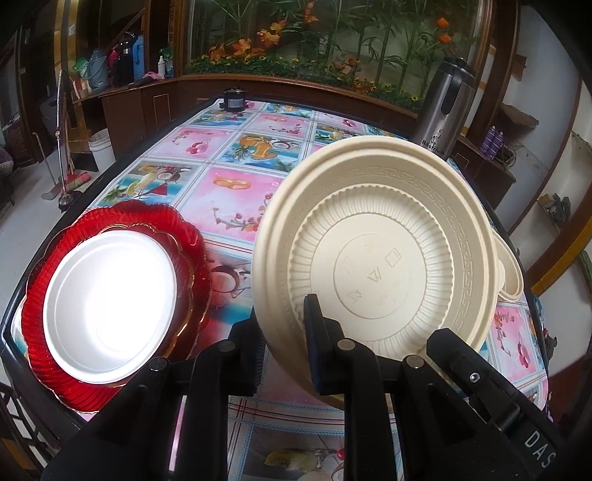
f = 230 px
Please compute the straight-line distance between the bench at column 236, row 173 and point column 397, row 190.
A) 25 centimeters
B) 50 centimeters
A

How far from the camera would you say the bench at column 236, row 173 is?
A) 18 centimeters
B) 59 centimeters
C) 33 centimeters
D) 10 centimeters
C

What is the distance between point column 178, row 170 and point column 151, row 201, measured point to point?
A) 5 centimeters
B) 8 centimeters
B

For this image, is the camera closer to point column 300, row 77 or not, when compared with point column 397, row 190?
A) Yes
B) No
B

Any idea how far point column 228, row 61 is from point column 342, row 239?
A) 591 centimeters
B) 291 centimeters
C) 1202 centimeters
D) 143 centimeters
D

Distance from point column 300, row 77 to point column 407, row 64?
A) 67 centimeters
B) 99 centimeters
A

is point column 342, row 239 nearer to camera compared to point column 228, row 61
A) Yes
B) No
A

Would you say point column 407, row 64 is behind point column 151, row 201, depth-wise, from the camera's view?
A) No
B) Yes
B

